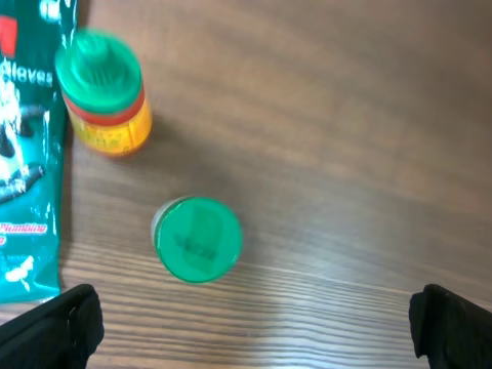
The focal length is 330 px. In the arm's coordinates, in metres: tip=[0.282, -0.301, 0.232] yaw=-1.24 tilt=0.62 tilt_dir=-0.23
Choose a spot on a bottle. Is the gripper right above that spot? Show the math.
Bottle: pixel (97, 65)
Spot straight below the gripper: (180, 241)
Error right in the picture ≈ -0.052 m
Error up in the picture ≈ 0.094 m
Picture right, in the arm's axes = (cos(yaw), sin(yaw)) = (cos(-1.24), sin(-1.24)) = (0.325, -0.946)
Picture up, in the arm's axes = (-sin(yaw), cos(yaw)) = (0.946, 0.325)
Move = error right · picture right + error up · picture up = -0.052 · (0.325, -0.946) + 0.094 · (0.946, 0.325) = (0.072, 0.080) m
Target = tip + move = (0.282, -0.301) + (0.072, 0.080) = (0.354, -0.221) m
Distance to move = √(0.072² + 0.080²) = 0.108 m
Lined up (within 0.02 m)? 0.108 ≥ 0.02, so no
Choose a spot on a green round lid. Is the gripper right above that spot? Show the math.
Green round lid: pixel (197, 232)
Spot straight below the gripper: (180, 241)
Error right in the picture ≈ 0.013 m
Error up in the picture ≈ 0.007 m
Picture right, in the arm's axes = (cos(yaw), sin(yaw)) = (cos(-1.24), sin(-1.24)) = (0.325, -0.946)
Picture up, in the arm's axes = (-sin(yaw), cos(yaw)) = (0.946, 0.325)
Move = error right · picture right + error up · picture up = 0.013 · (0.325, -0.946) + 0.007 · (0.946, 0.325) = (0.011, -0.010) m
Target = tip + move = (0.282, -0.301) + (0.011, -0.010) = (0.293, -0.311) m
Distance to move = √(0.011² + (-0.010)²) = 0.015 m
Lined up (within 0.02 m)? 0.015 < 0.02, so yes
